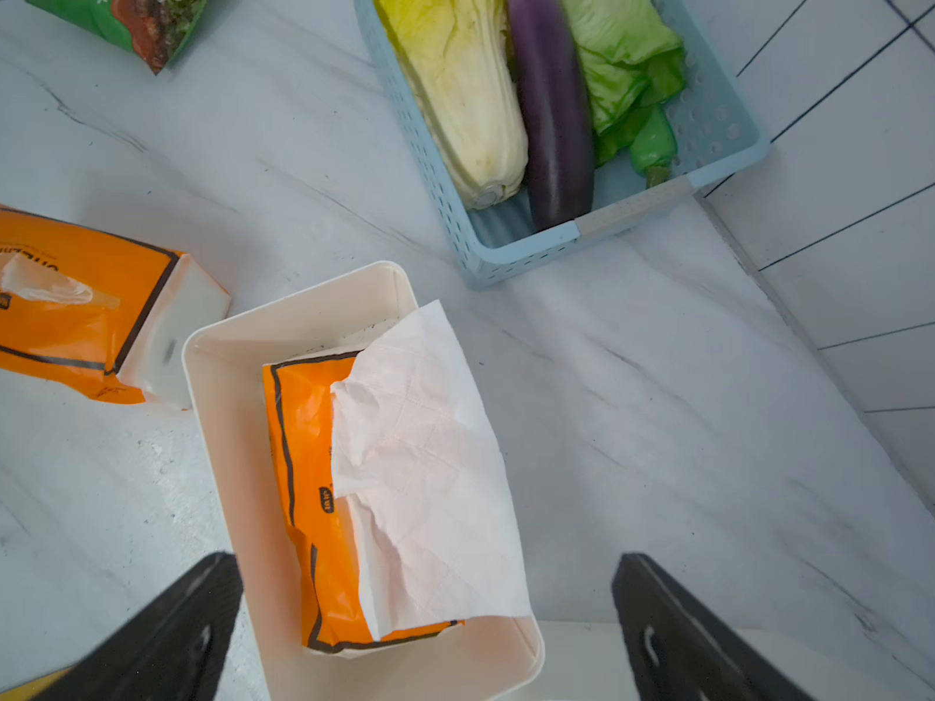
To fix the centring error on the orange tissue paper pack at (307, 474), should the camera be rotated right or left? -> Left
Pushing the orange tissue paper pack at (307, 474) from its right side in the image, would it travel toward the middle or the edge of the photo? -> The edge
